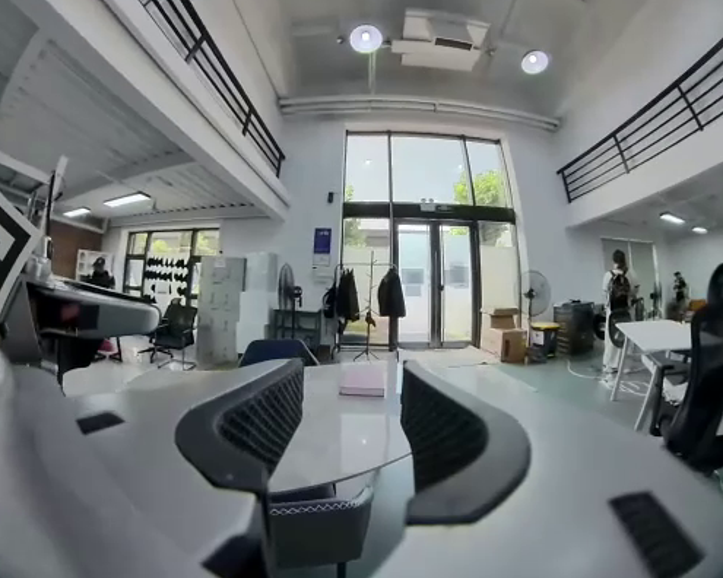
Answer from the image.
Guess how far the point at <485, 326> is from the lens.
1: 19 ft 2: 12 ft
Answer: 2: 12 ft
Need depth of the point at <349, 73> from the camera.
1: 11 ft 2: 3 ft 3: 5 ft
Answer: 1: 11 ft
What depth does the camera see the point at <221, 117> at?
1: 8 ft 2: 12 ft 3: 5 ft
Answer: 3: 5 ft
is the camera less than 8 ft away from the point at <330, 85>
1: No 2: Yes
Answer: 1: No
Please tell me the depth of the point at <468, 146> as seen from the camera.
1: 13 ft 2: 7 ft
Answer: 1: 13 ft
